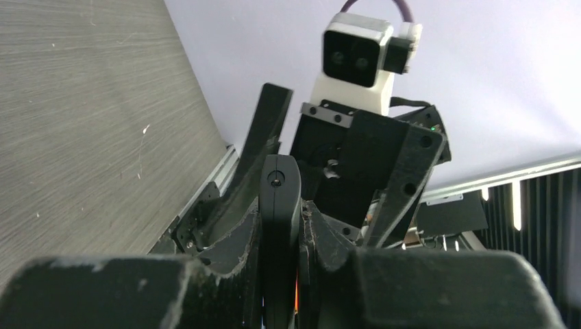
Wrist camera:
Input: For the flat black strip at (279,199) and the spot at pixel (175,31), whose distance to the camera is larger?
Output: spot at pixel (175,31)
Input: For the spot at pixel (103,171) and the spot at pixel (170,186), whose distance to the camera is larger?
Output: spot at pixel (170,186)
Input: For the spot at pixel (395,87) and the spot at pixel (70,49), whose distance to the camera is larger?
Output: spot at pixel (395,87)
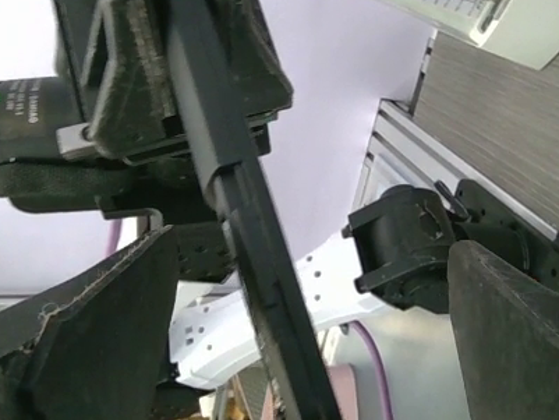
Input: For the flat black strip at (262,264) and the spot at pixel (317,165), whose distance to the camera is larger?
Output: spot at pixel (317,165)
Input: For the spot at pixel (498,268) and the spot at pixel (17,256), whose distance to the camera is larger?
Output: spot at pixel (17,256)
Input: For the spot at pixel (358,10) and the spot at pixel (194,103), whose distance to the camera is larger?
Output: spot at pixel (358,10)
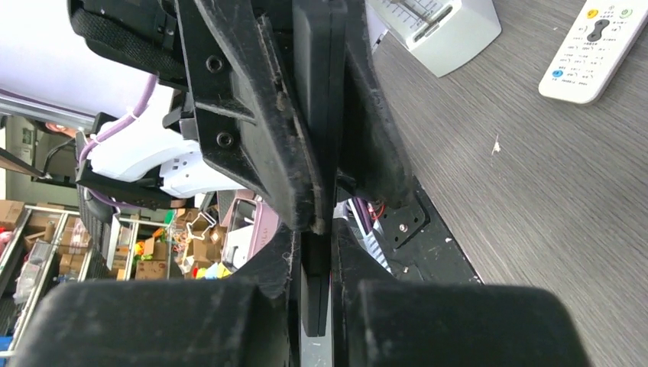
Input: For the strip at (315,302) and the white remote control at (592,46), whose distance to the camera is larger?
Output: white remote control
Input: For the white box at (435,30) and the spot at pixel (30,210), whose distance to the camera is larger?
Output: spot at pixel (30,210)
Input: For the spot at pixel (436,260) and the spot at pixel (536,241), whose distance to the camera is larger?
Output: spot at pixel (436,260)
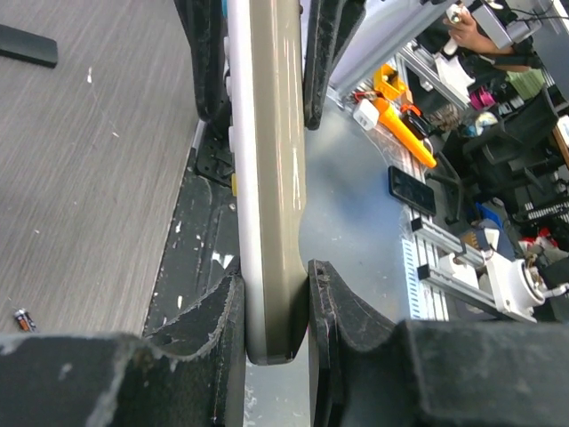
Input: For the spot at pixel (411,60) and the remote control at (269,160), whose distance to the camera is larger?
Output: spot at pixel (411,60)
Input: For the spot at pixel (239,277) and the spot at pixel (78,228), whose distance to the camera is larger?
Output: spot at pixel (78,228)
Input: For the spot at pixel (336,356) and the spot at pixel (181,101), whose distance to the camera is larger?
Output: spot at pixel (181,101)
